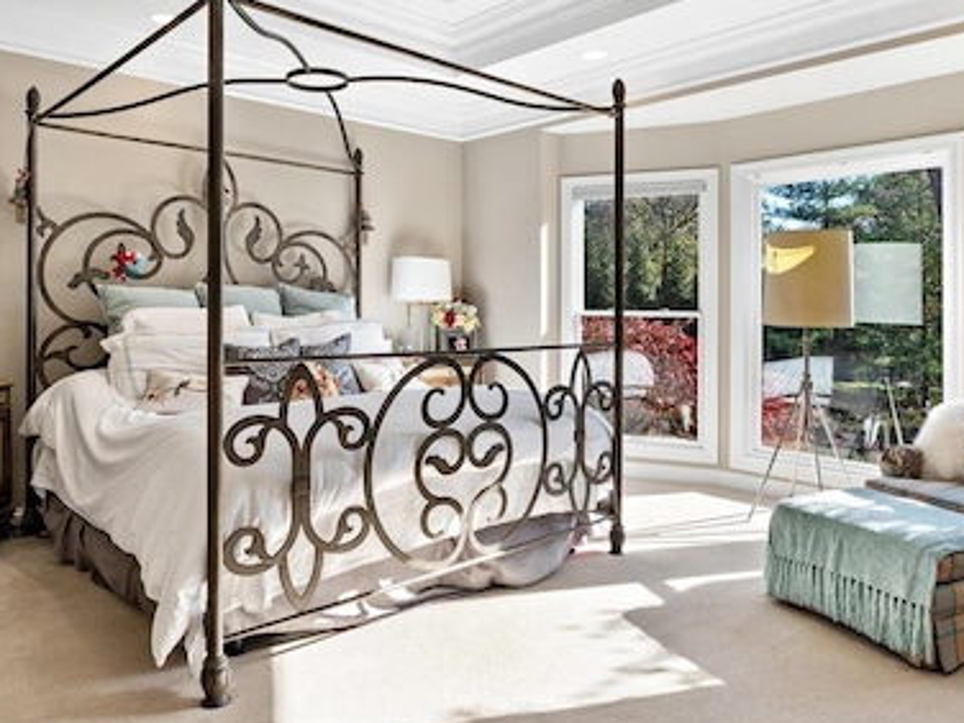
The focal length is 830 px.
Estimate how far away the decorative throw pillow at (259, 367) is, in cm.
354.5
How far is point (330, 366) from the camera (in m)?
4.070
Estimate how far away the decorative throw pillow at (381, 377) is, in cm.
415.6
